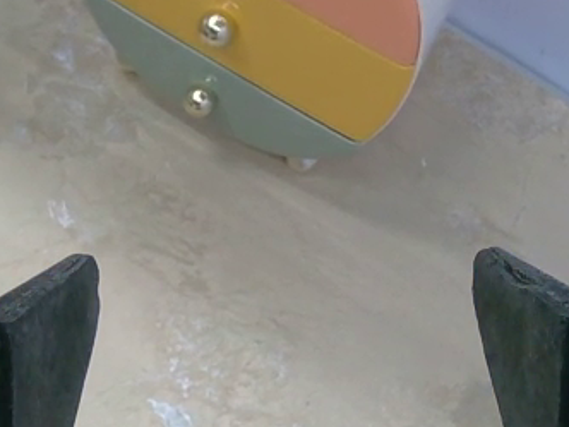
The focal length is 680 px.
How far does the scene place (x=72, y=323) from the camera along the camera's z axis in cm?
13.4

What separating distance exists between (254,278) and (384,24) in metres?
0.212

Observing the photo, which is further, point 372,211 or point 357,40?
point 372,211

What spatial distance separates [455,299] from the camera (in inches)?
20.06

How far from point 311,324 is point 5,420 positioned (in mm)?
383

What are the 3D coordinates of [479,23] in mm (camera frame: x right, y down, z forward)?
(183, -179, 626)

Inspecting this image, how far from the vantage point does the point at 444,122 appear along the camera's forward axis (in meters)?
0.574

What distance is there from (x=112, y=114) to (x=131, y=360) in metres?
0.187

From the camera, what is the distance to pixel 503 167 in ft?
1.865

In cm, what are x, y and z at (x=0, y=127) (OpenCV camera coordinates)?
(-20.7, -6.2, 48.6)

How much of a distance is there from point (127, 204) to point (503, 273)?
38.8 centimetres

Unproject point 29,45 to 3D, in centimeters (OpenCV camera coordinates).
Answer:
(-19.8, -13.1, 51.8)

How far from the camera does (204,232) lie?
19.21 inches

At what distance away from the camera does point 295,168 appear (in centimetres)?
52.4

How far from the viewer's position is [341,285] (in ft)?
1.623

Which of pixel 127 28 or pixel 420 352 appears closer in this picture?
pixel 127 28

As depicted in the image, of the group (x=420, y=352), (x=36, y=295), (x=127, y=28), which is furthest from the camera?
(x=420, y=352)

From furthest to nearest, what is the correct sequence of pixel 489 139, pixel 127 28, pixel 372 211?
pixel 489 139 > pixel 372 211 > pixel 127 28

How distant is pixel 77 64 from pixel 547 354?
481 mm

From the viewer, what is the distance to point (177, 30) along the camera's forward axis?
1.388 ft

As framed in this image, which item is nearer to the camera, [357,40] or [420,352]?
[357,40]

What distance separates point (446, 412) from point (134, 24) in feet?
1.116

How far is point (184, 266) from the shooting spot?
475 millimetres
